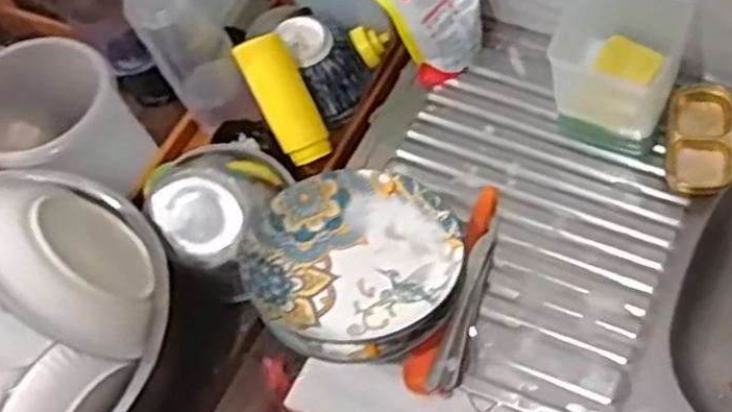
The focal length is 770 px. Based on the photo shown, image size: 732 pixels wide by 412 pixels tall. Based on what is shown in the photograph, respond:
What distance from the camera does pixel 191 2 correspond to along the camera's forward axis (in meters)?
0.97

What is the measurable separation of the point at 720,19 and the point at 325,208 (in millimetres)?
503

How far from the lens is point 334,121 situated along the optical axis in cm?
106.6

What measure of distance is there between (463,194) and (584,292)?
19.8 cm

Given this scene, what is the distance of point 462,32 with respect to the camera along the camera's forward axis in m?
1.01

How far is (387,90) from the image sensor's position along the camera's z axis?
1071 millimetres

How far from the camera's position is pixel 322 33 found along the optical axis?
1054 millimetres

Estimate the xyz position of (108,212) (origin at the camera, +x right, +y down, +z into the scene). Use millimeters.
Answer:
(-262, 13, 932)

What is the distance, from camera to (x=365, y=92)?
3.556 feet

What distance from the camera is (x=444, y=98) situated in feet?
3.36

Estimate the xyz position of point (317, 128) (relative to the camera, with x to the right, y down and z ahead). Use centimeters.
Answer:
(-5.0, -9.5, 104.0)

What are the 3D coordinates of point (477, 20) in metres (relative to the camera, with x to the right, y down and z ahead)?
(0.149, -0.235, 1.006)

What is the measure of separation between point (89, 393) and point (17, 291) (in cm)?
11.9

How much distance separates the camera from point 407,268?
2.776 feet

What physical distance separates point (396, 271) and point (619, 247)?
0.26 metres

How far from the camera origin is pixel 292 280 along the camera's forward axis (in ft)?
2.81
